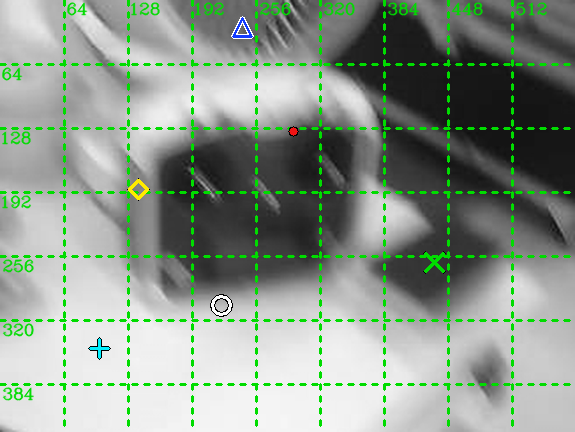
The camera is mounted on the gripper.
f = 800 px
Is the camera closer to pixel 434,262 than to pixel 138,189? no
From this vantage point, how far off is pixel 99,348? 0.542 m
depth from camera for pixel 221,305 0.589 m
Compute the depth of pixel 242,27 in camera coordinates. 0.539 m
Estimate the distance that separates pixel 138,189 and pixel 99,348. 0.115 m
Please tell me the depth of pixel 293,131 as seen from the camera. 0.539 m
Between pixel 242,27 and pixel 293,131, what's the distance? 0.076 m
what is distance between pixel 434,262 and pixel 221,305 0.165 m
